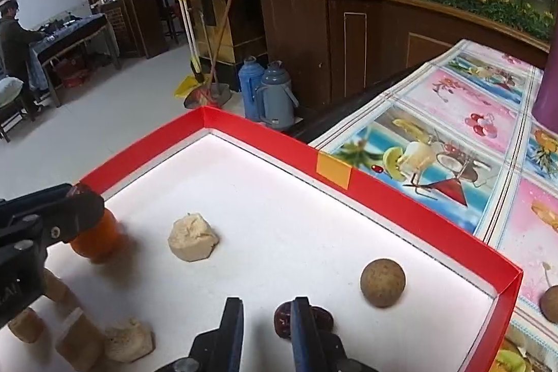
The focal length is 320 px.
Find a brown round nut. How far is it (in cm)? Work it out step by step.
Location: (383, 281)
Opposite edges: (369, 302), (395, 261)
Size in the image = √((395 - 369)² + (302 - 261)²) = 49 px
True size ≈ 2.2 cm
Distance = focal length × true size / size in the image = 320 × 2.2 / 49 = 14.4 cm
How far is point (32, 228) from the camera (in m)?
0.096
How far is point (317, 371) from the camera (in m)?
0.076
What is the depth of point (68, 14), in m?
2.986
